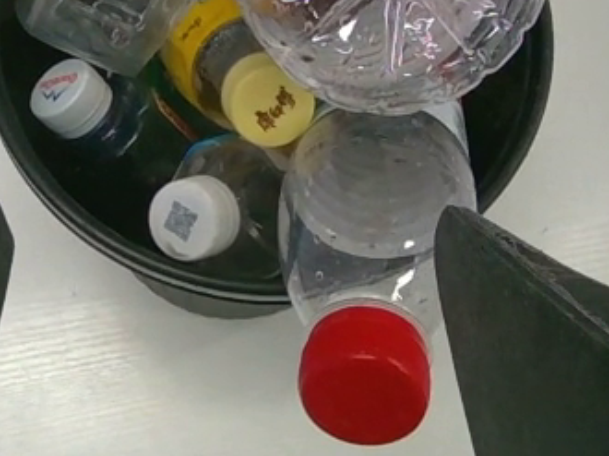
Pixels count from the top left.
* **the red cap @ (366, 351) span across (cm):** 3
